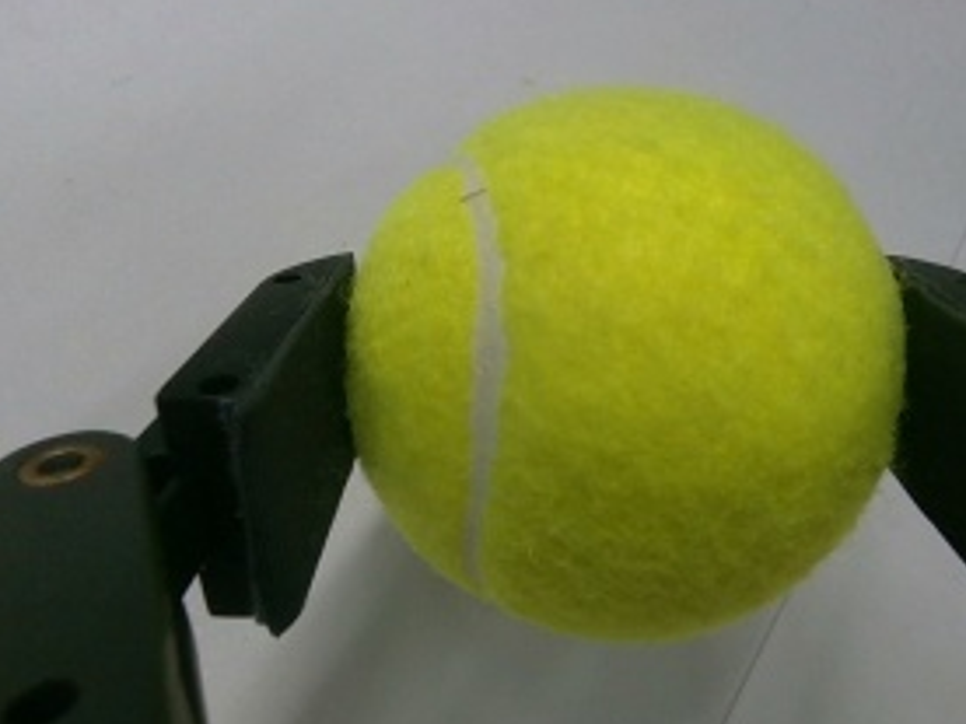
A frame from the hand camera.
Determine the physical width of the tennis ball.
a) 4.1 centimetres
b) 6.7 centimetres
c) 10.8 centimetres
Answer:
b)
How far does the camera sit from the tennis ball?
a) 7.7 centimetres
b) 3.5 centimetres
c) 16.9 centimetres
d) 1.6 centimetres
Answer:
a)
